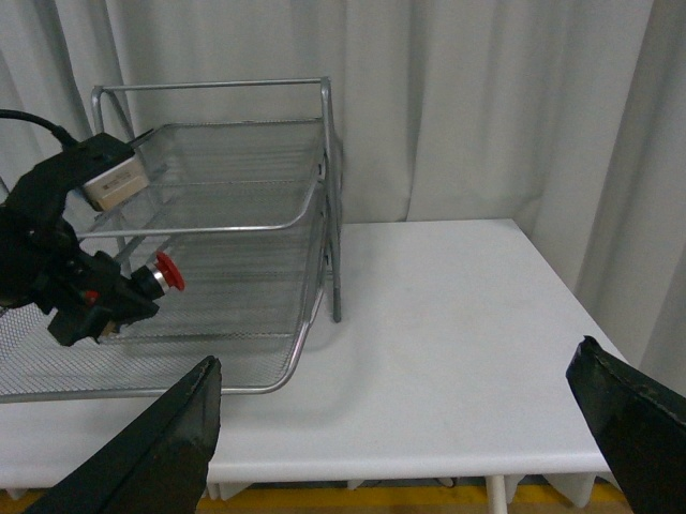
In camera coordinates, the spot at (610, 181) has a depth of 696 millimetres.
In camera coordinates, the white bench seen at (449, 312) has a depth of 538 millimetres.
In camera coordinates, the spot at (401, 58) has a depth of 606 millimetres.
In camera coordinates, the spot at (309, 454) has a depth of 372 millimetres.
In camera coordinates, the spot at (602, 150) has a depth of 612 millimetres.
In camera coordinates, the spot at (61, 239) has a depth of 270 millimetres.
